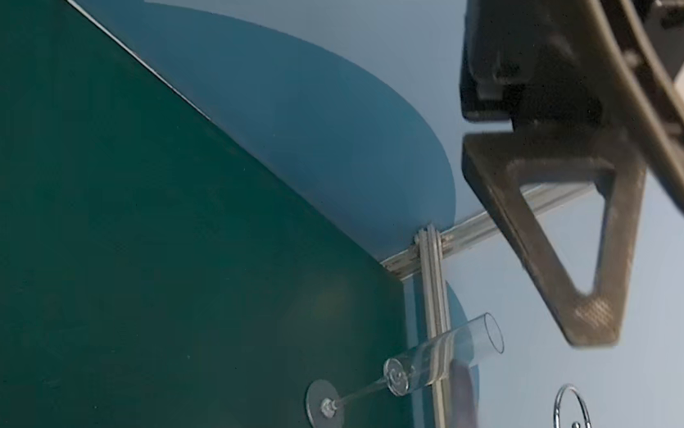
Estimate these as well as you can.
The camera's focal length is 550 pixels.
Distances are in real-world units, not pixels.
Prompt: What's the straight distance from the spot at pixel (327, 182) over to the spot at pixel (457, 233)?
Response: 25.0 cm

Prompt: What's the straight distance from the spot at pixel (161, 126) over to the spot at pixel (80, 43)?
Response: 10.1 cm

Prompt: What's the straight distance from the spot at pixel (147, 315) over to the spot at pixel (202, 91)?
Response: 34.8 cm

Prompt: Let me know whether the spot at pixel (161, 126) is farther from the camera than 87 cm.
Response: no

